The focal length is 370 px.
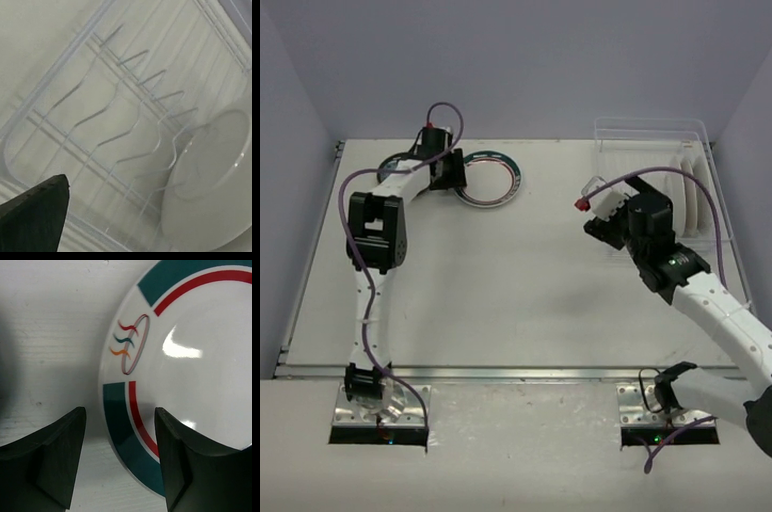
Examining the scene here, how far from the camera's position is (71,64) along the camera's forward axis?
1.295ft

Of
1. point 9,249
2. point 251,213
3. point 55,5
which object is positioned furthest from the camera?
point 55,5

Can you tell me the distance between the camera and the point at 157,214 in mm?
443

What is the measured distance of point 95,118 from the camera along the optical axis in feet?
1.332

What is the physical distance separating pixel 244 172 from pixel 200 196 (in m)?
0.051

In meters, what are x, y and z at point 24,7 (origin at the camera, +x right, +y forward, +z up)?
(-0.097, 0.370, 0.115)

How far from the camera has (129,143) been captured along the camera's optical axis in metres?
0.429

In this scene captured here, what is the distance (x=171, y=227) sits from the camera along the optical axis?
36.5cm

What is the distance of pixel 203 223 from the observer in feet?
1.067

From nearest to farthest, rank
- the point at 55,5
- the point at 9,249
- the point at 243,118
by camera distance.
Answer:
1. the point at 9,249
2. the point at 243,118
3. the point at 55,5

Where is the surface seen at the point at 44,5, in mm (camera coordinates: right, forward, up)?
(-81, 383, 121)

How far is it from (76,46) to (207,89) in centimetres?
22.1

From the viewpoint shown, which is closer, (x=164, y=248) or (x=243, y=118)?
(x=243, y=118)

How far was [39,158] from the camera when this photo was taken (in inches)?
14.26

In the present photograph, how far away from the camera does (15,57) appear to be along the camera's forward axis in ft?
1.180

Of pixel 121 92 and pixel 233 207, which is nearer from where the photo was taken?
pixel 233 207

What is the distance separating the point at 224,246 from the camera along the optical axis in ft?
1.020

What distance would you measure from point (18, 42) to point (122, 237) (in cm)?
23.0

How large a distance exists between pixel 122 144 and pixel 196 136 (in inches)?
3.34

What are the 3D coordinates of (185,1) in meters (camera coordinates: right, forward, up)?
(0.086, 0.518, 0.180)

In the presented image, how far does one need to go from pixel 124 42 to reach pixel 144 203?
0.192m

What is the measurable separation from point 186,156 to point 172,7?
21.6cm
